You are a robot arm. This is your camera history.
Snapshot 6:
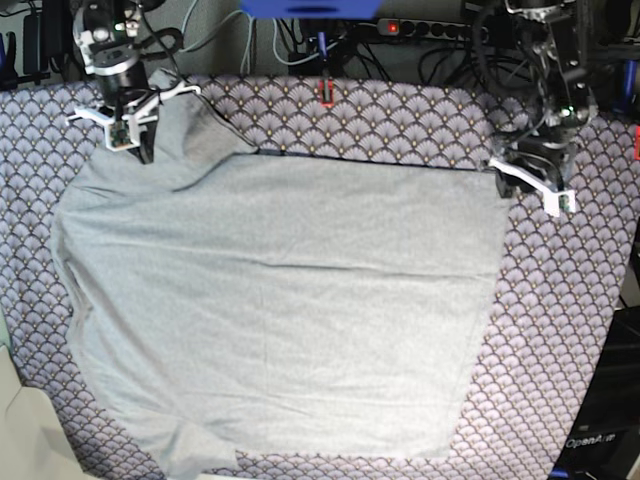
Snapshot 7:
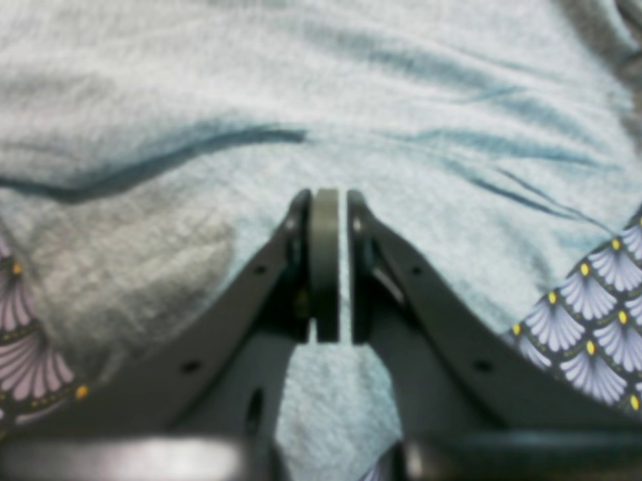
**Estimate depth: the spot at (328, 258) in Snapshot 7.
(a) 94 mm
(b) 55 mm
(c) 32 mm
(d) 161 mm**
a

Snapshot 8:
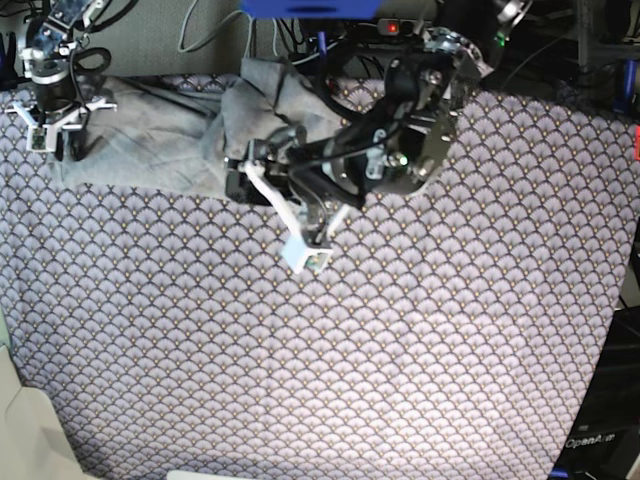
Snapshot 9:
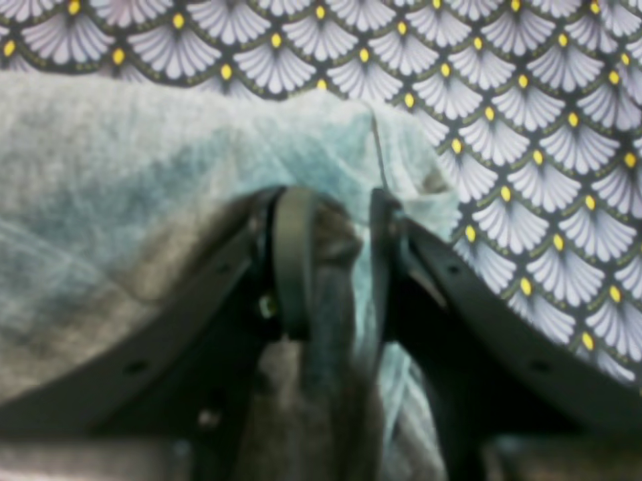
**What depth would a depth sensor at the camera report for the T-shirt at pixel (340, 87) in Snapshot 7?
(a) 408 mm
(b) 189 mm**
b

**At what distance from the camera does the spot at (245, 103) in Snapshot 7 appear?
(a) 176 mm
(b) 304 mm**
a

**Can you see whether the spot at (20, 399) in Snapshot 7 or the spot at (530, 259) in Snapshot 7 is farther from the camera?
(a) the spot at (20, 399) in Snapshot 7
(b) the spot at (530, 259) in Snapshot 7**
b

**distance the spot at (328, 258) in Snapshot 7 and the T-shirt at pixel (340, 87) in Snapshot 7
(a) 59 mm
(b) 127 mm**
b

